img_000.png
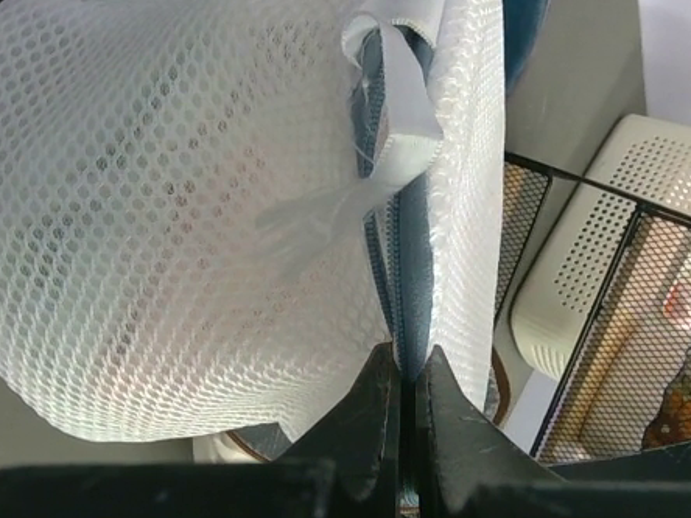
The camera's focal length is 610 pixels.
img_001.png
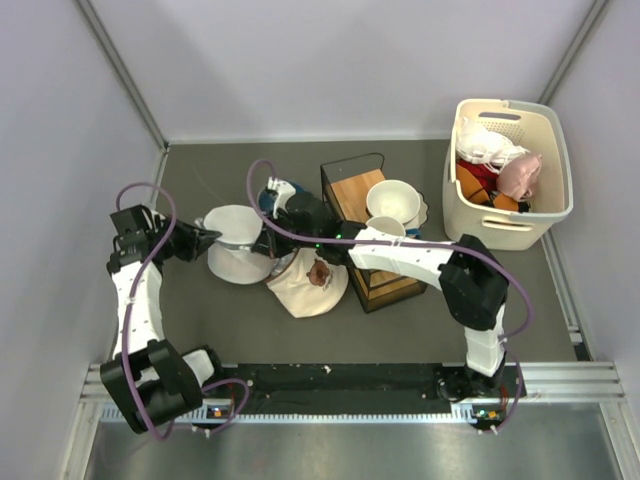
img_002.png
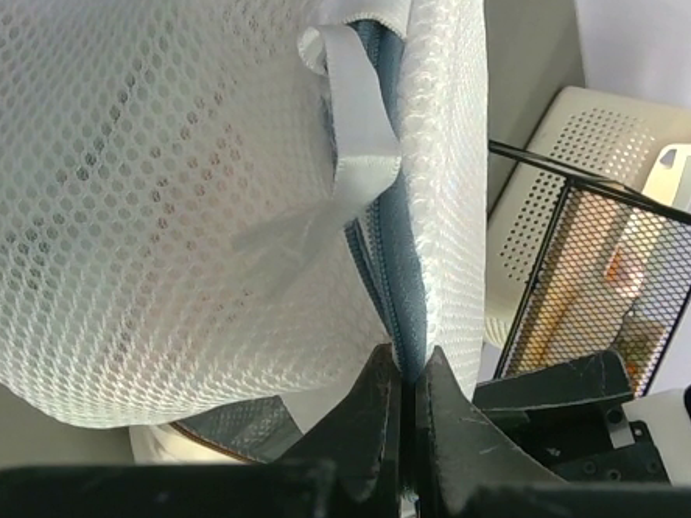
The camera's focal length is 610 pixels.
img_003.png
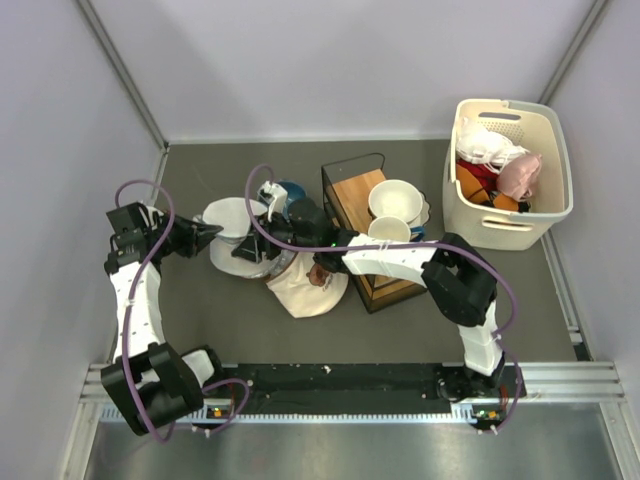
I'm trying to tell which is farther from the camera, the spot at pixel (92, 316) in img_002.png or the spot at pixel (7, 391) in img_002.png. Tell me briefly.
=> The spot at pixel (7, 391) in img_002.png sits farther back.
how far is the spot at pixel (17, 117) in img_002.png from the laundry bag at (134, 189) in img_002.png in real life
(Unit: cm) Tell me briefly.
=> Around 3.8 centimetres, point to point.
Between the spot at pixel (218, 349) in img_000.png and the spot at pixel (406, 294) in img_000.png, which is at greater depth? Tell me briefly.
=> The spot at pixel (218, 349) in img_000.png, I'd say.
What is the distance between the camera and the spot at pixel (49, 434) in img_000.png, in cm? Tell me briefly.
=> I'd estimate 29.1 centimetres.
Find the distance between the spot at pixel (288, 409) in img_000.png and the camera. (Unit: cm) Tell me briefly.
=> Estimated at 17.2 centimetres.
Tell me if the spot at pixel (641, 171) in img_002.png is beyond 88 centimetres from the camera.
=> no
